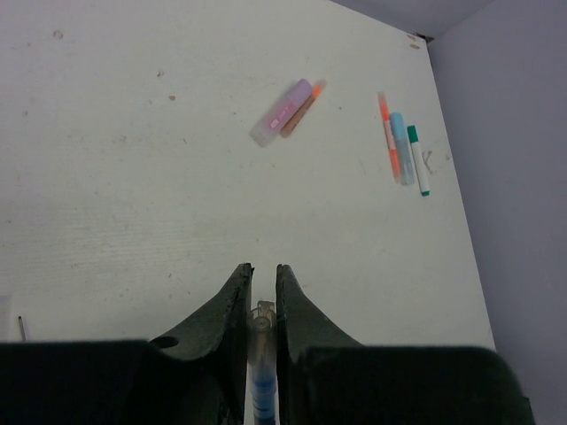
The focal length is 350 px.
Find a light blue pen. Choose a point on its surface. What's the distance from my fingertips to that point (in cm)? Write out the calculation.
Where the fingertips would meet: at (269, 272), depth ~ 14.8 cm
Light blue pen: at (400, 146), depth ~ 54.4 cm
Forward = object depth - fingertip depth = 54.4 - 14.8 = 39.6 cm
Right of the fingertips ~ 18.5 cm
Down from the fingertips ~ -13.3 cm
Distance = sqrt(forward**2 + right**2 + down**2) = sqrt(39.6**2 + 18.5**2 + (-13.3)**2) = 45.7 cm
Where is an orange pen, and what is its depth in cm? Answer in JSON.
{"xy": [388, 133], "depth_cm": 54.8}
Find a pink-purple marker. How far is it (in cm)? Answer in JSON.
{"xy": [282, 112], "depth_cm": 41.9}
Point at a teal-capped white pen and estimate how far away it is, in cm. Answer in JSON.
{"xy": [418, 164], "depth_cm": 58.0}
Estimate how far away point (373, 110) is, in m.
0.545
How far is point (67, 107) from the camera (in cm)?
29.8
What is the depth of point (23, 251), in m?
0.261
